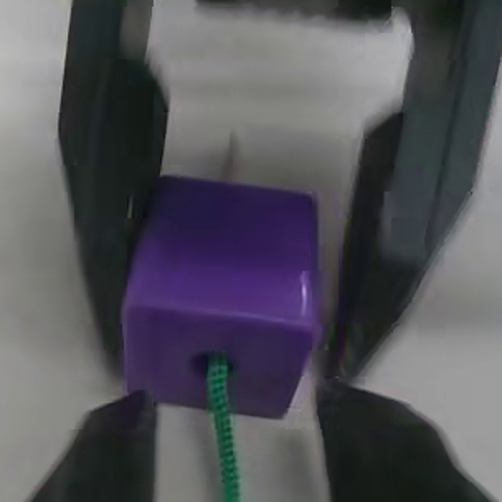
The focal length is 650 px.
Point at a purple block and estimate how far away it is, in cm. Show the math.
Location: (225, 316)
Opposite edges: (127, 283), (319, 310)
Size in pixels = sqrt((319 - 127)^2 + (310 - 283)^2) = 194 px
True size ≈ 2.8 cm
Distance from the camera = focal length * true size / size in pixels = 650 * 2.8 / 194 = 9.4 cm
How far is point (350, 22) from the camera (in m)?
0.114
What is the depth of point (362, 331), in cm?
10.3
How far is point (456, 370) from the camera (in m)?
0.120
